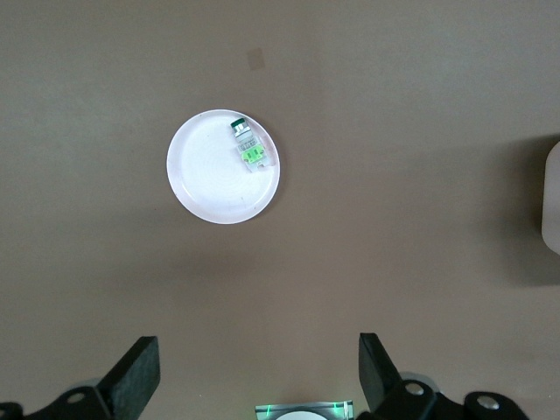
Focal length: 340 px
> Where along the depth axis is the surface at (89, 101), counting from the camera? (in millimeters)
That's 550 millimeters.
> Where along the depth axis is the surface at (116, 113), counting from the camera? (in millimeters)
That's 552 millimeters.
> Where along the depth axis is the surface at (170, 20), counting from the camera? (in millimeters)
That's 515 millimeters.
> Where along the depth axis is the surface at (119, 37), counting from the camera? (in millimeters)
That's 524 millimeters.
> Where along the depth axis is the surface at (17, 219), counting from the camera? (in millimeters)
That's 605 millimeters.
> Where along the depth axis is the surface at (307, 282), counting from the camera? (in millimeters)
That's 605 millimeters.
